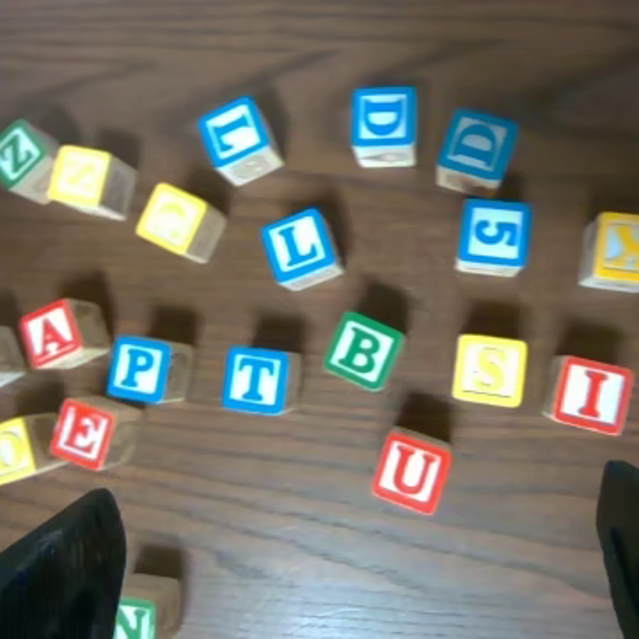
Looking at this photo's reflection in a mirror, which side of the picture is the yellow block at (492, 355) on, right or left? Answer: left
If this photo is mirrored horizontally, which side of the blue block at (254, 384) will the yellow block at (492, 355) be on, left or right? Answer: left
